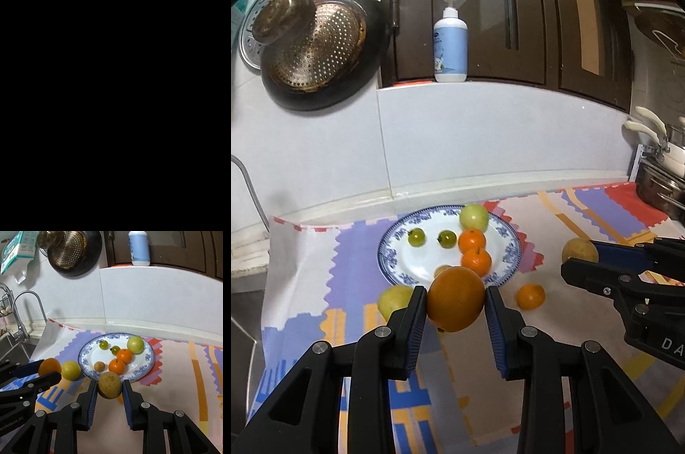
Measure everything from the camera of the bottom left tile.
(1) Quick one: depth of the green apple seen at (135, 345)? Measure in millimetres. Format: JSON
Solution: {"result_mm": 312}
(2) Quick one: depth of the small brown fruit seen at (99, 366)? Measure in millimetres. Format: JSON
Solution: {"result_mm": 282}
(3) Quick one: depth of the brownish-yellow round fruit seen at (110, 385)? Measure in millimetres. Format: JSON
Solution: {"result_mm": 106}
(4) Quick one: depth of the yellow-green fruit seen at (70, 370)? Measure in millimetres. Format: JSON
Solution: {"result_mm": 258}
(5) Quick one: depth of the plate seen at (148, 360)? Measure in millimetres. Format: JSON
Solution: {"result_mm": 293}
(6) Tell me how far it is between the plate seen at (148, 360) and the green apple seen at (135, 345). Measure in millimetres. Format: JSON
Solution: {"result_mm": 57}
(7) Estimate the brownish-yellow round fruit seen at (110, 385)'s real width, not how big it looks in the image. Measure in millimetres. Format: JSON
Solution: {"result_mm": 24}
